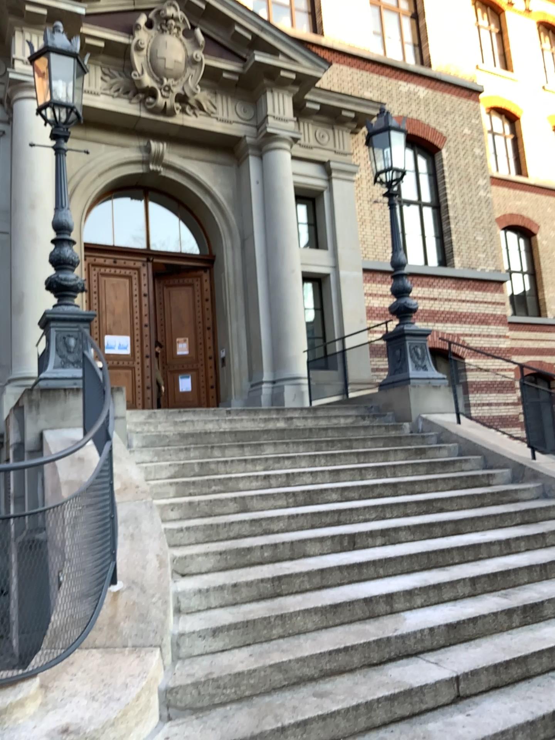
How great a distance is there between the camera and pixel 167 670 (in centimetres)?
294

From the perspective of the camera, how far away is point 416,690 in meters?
3.06

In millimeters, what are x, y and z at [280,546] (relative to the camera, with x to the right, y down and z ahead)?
(29, 1287, 4301)

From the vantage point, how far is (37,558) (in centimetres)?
267

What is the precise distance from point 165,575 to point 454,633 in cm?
171

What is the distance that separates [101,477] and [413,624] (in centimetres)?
196

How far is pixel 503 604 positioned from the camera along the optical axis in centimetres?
384

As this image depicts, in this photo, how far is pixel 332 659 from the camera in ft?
10.5

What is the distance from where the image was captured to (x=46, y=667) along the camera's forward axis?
275 centimetres

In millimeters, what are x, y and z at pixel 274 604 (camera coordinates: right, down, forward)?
(-9, 1389, 3533)

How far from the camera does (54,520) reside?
107 inches

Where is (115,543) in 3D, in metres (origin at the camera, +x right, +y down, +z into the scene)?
(-0.97, 1.09, 3.71)

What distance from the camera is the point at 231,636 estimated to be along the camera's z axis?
3328mm

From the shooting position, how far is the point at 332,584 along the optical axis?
394 cm
